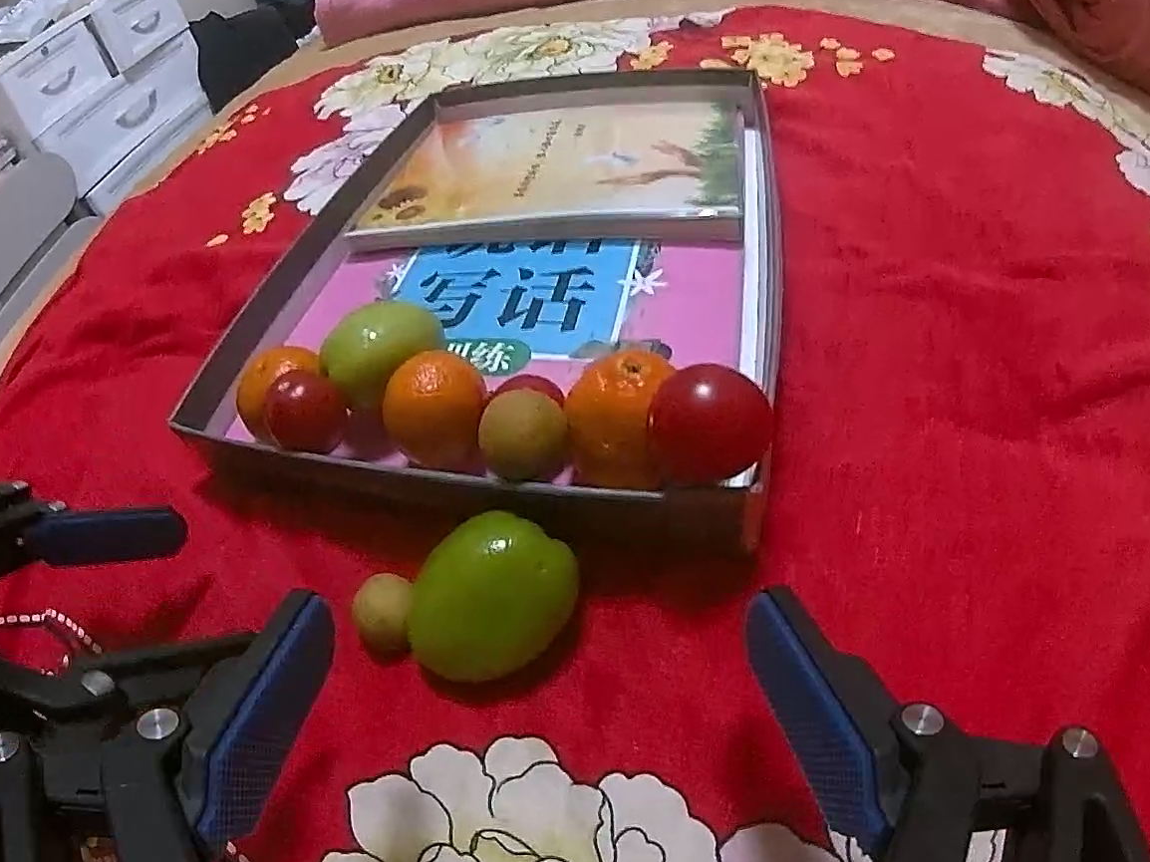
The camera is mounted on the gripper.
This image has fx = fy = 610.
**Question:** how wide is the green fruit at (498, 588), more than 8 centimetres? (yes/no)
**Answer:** No

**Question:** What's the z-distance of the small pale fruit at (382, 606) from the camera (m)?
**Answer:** Looks like 0.177 metres.

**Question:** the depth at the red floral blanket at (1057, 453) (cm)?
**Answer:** About 15.6 centimetres.

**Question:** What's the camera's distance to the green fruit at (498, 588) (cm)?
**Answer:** It's about 15.5 centimetres away.

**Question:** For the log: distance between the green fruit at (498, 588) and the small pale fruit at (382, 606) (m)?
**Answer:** The distance is about 0.046 metres.

